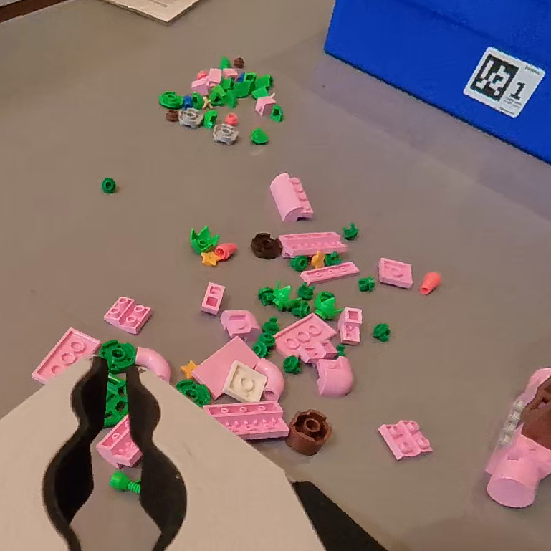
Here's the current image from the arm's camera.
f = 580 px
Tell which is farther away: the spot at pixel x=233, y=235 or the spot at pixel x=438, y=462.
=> The spot at pixel x=233, y=235.
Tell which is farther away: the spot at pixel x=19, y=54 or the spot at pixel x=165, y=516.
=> The spot at pixel x=19, y=54.
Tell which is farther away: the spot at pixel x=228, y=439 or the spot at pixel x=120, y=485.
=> The spot at pixel x=120, y=485.
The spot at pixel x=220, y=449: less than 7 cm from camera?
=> Nope.
